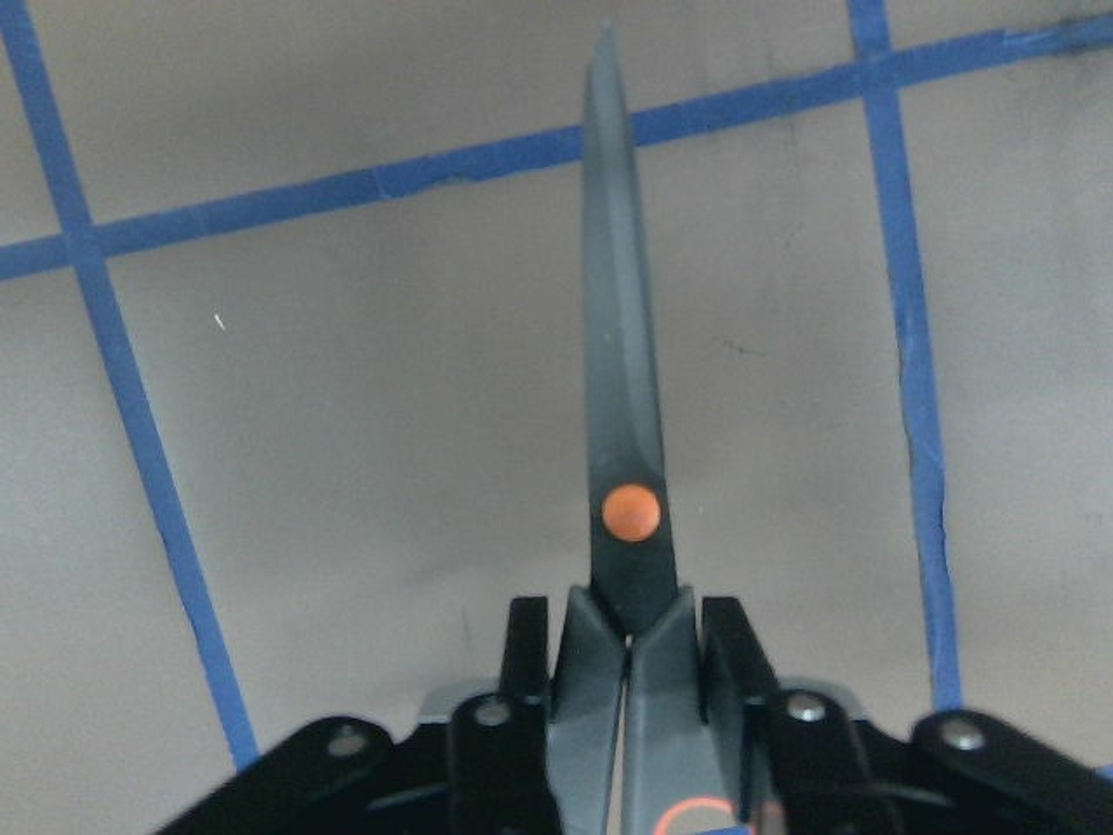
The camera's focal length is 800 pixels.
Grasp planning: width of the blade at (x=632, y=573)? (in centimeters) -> The blade at (x=632, y=573) is roughly 1.2cm across.
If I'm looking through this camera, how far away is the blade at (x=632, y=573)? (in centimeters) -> The camera sees the blade at (x=632, y=573) at a depth of 14.6cm.
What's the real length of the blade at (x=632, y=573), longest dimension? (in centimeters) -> The object referred to as the blade at (x=632, y=573) is roughly 10.3cm long.
